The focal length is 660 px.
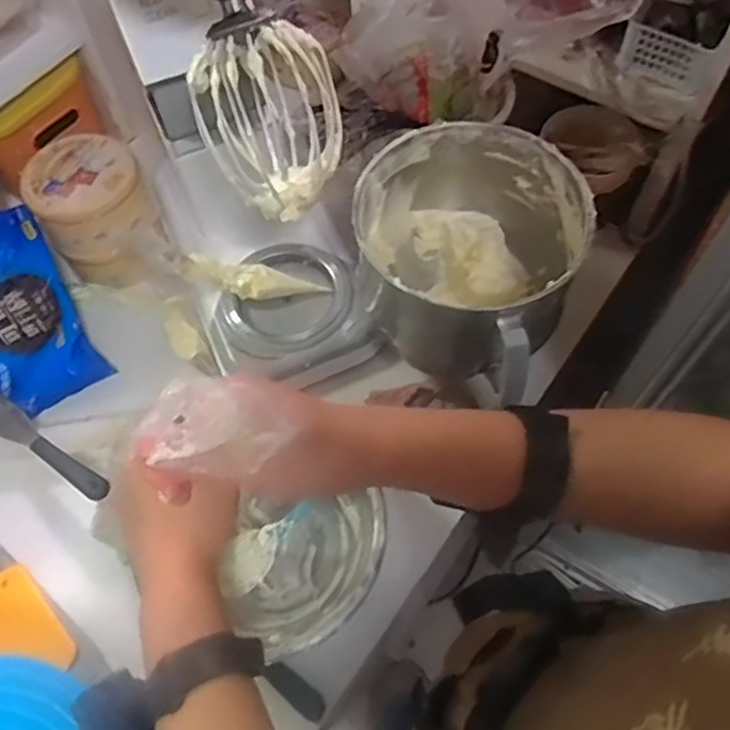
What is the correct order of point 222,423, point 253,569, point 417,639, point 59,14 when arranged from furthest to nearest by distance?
1. point 417,639
2. point 59,14
3. point 253,569
4. point 222,423

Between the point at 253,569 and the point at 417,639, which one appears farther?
the point at 417,639

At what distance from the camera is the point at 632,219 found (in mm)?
879

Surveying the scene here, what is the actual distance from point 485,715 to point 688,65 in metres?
0.701

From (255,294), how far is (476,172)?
0.295 meters

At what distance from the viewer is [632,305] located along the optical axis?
2.894ft

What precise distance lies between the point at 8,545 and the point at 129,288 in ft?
1.096

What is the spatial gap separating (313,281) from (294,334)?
7.7cm

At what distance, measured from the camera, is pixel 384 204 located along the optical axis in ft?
2.410

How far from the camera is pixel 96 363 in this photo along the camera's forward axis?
2.595 feet

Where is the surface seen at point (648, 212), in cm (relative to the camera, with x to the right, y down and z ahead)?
(36.8, -19.8, 85.5)

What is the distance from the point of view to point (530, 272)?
790 millimetres

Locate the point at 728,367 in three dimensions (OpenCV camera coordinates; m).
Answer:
(0.488, 0.004, 0.885)

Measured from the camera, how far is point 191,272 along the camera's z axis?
0.781m

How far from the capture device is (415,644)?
1.394m

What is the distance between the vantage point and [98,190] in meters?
0.761

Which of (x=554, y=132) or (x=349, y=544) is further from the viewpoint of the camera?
(x=554, y=132)

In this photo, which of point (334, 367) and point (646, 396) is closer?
point (646, 396)

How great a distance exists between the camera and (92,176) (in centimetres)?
76.8

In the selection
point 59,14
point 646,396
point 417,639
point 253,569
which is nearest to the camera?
point 646,396

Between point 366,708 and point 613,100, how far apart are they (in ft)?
3.965

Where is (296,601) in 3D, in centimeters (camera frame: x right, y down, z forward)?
(-7.0, 24.2, 67.4)

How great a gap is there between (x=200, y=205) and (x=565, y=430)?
608 millimetres
